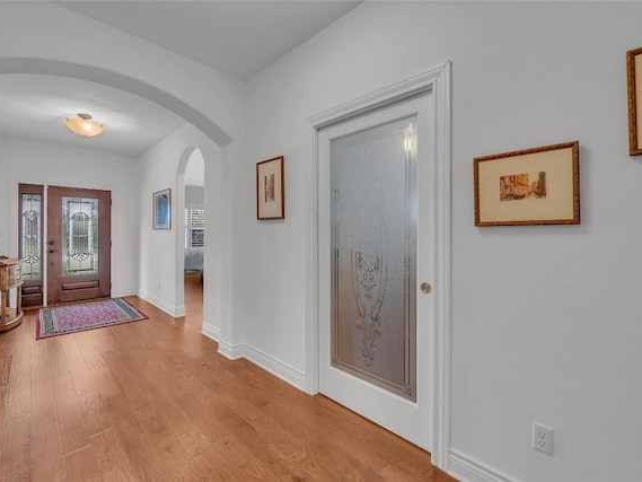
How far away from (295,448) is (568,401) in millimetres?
1353

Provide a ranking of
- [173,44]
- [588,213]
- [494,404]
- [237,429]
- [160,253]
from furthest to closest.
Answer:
[160,253] → [173,44] → [237,429] → [494,404] → [588,213]

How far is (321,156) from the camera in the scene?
2.36 m

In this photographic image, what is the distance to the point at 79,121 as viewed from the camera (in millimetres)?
3630

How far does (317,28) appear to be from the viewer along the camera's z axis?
230 cm

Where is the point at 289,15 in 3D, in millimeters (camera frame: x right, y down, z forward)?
(-220, -1540, 2150)

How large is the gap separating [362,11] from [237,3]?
0.81 m

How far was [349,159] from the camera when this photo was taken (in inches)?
86.1

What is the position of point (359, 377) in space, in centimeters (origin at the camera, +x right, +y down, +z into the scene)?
(26, 93, 215)

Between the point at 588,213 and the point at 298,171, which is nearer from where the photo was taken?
the point at 588,213

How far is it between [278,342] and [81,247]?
4.86 metres

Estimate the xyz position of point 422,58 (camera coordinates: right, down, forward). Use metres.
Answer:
(0.55, -1.00, 1.76)

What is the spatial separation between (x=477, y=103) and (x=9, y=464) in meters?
3.02

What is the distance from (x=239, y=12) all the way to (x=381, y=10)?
0.94 metres

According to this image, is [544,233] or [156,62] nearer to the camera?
[544,233]

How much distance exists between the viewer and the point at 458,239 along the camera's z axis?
64.0 inches

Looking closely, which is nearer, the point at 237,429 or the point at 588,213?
the point at 588,213

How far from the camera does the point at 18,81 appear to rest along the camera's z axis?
303cm

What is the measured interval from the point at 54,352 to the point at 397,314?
11.3 feet

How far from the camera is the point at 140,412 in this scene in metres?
2.10

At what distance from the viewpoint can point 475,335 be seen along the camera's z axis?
5.17 feet

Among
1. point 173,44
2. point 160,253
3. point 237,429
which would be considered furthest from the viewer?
point 160,253

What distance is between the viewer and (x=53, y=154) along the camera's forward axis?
5130 mm
